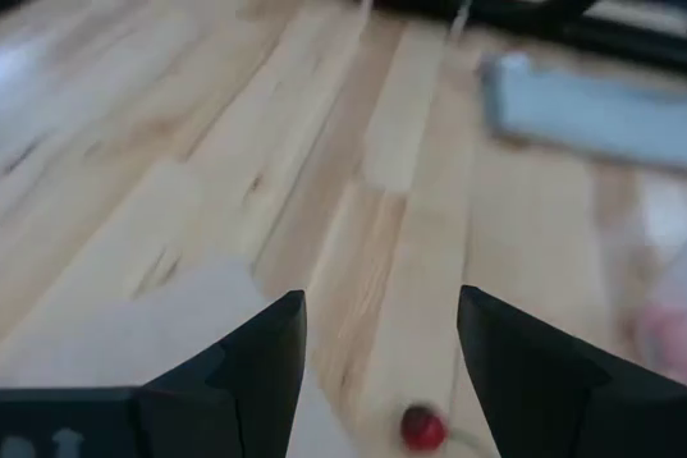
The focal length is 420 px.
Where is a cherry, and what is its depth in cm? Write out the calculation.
Pixel: (421, 426)
Endpoints: (402, 438), (443, 418)
Span in pixels = √((443 - 402)² + (438 - 418)²) = 46 px
True span ≈ 2.1 cm
Depth = focal length × true span / span in pixels = 420 × 2.1 / 46 = 19.2 cm
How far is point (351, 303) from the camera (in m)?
0.236
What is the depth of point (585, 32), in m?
0.463
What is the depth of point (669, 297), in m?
0.214
